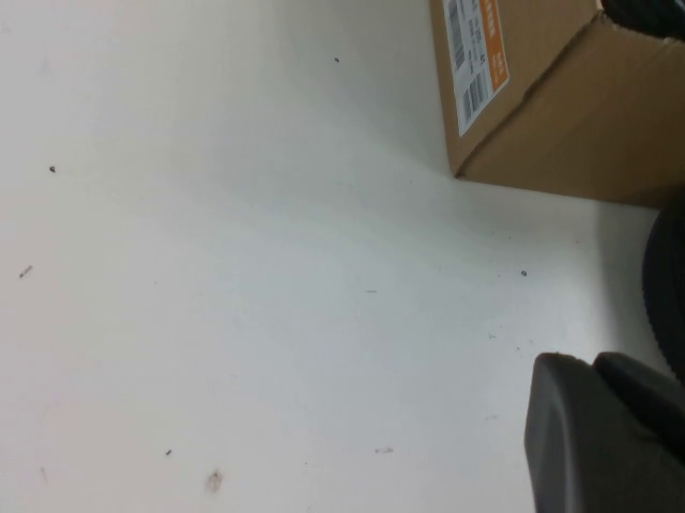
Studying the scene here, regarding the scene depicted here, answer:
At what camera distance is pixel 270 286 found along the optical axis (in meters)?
0.30

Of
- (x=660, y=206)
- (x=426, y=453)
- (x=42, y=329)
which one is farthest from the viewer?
(x=660, y=206)

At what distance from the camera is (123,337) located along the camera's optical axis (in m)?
0.28

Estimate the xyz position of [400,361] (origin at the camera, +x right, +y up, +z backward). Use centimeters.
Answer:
(3.0, -4.4, -31.0)

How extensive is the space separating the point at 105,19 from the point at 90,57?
0.086ft

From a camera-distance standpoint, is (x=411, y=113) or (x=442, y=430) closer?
(x=442, y=430)

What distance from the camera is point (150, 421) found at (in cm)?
26.5

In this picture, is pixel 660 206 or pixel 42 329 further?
pixel 660 206

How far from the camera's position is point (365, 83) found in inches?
14.70

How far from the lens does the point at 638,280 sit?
378 mm

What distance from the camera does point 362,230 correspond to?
333mm

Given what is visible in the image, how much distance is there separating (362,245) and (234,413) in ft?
0.35

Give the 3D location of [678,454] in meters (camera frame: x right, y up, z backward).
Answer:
(0.040, -0.022, -0.077)

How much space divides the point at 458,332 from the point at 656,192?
0.525 ft

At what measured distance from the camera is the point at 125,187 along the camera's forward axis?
303 mm

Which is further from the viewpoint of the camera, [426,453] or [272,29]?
[272,29]

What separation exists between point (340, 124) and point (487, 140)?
0.08m

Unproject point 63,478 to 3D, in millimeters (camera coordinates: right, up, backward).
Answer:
(-104, -79, -248)

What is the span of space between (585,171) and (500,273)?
0.248 feet

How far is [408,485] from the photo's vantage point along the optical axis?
0.29m

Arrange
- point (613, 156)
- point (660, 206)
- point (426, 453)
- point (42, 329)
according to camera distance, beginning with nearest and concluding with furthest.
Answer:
point (42, 329) < point (426, 453) < point (613, 156) < point (660, 206)

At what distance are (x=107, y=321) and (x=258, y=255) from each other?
2.91 inches

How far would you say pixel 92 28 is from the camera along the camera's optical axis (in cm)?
33.2
